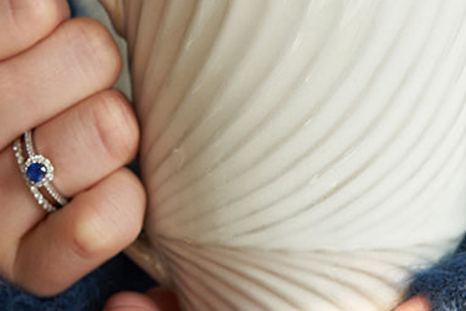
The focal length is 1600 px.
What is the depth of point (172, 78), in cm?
36.0
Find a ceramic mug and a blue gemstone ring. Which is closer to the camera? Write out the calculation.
Ceramic mug: pixel (302, 117), depth ~ 34.9 cm
Blue gemstone ring: pixel (37, 173), depth ~ 38.5 cm
Compare the depths: 34.9 < 38.5
Closer to the camera: ceramic mug
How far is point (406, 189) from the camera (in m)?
0.361
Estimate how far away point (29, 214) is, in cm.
39.2
